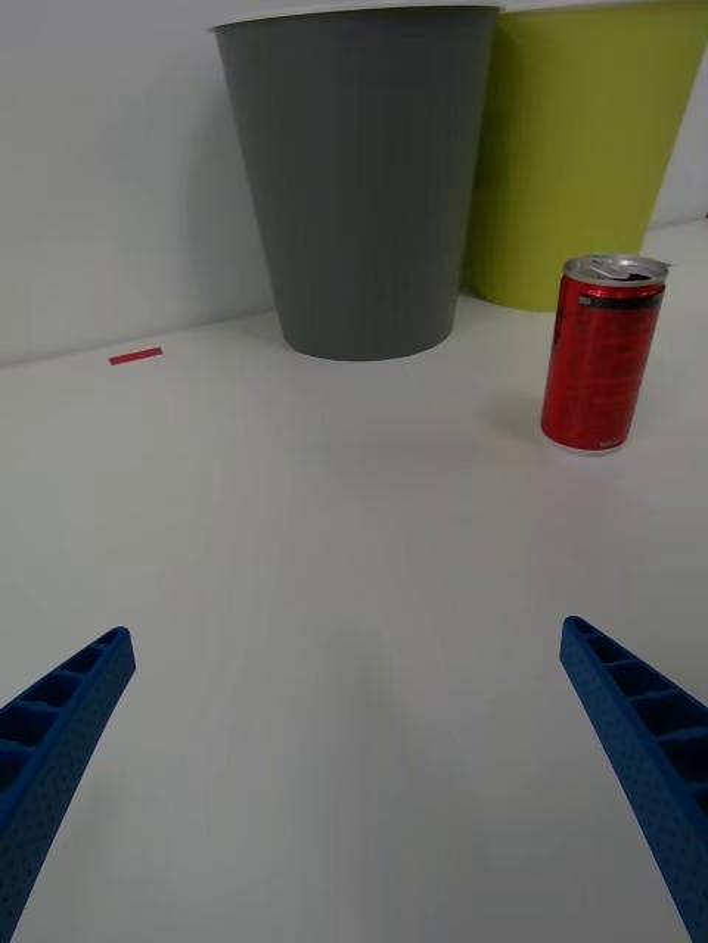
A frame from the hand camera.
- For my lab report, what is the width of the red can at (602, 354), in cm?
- ~5.0cm
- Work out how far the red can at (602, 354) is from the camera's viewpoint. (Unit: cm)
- ~30.5cm
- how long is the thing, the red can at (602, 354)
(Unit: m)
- ~0.109m
